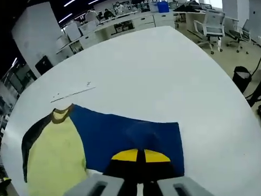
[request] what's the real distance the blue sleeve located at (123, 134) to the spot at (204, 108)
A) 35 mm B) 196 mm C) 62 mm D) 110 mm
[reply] B
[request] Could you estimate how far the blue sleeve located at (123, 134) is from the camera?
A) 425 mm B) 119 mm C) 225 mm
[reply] C
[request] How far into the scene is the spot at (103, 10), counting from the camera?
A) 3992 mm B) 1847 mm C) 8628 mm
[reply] A
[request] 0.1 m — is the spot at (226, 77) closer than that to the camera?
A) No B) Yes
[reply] A
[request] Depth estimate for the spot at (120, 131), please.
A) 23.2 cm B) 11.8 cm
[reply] A
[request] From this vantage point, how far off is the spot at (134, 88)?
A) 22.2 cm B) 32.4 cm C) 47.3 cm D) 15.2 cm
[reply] B
